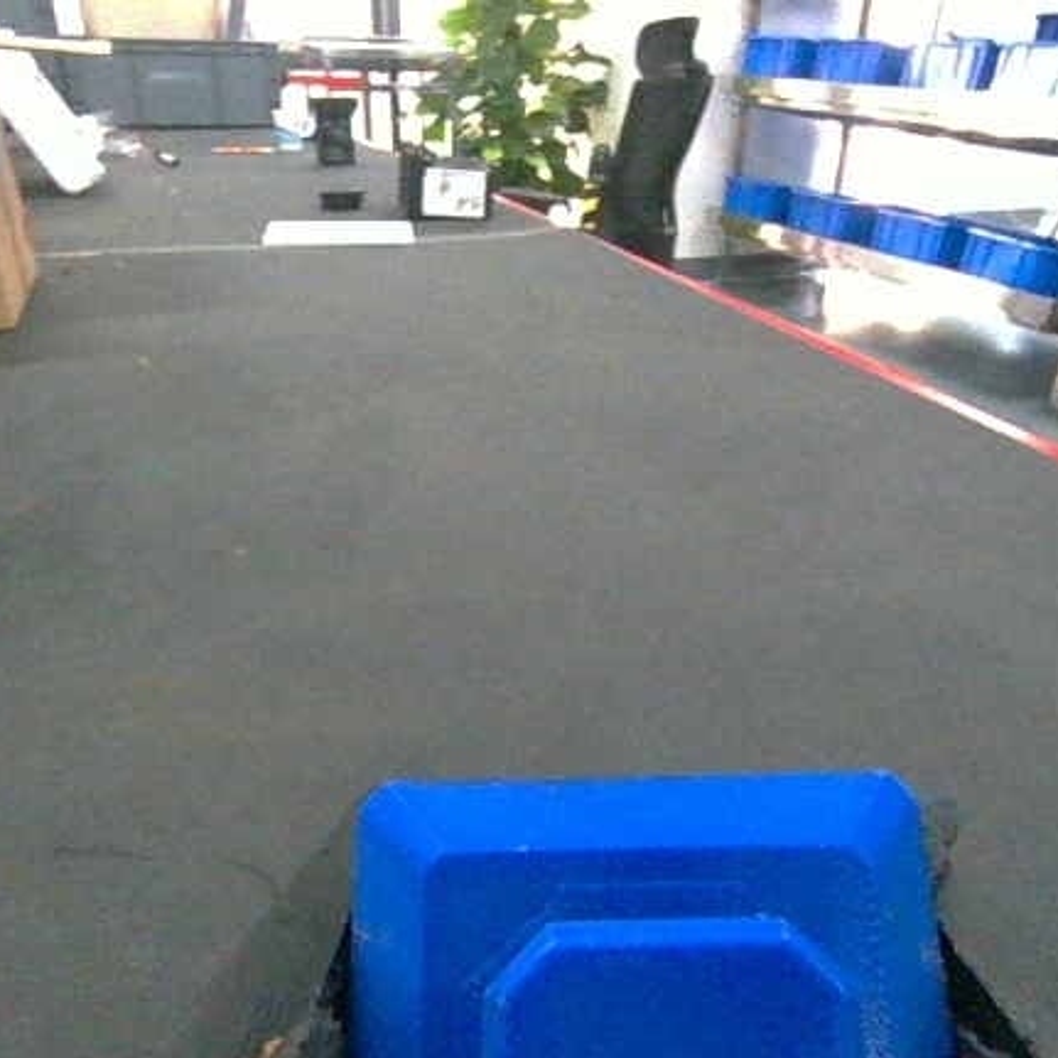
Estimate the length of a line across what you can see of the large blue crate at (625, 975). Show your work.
Actual span ≈ 4.3 cm
Edges: (354, 975), (941, 975)
Apparent span = 941 - 354 = 587 px
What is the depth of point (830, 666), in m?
0.514
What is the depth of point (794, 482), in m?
0.728
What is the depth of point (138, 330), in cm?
99.4
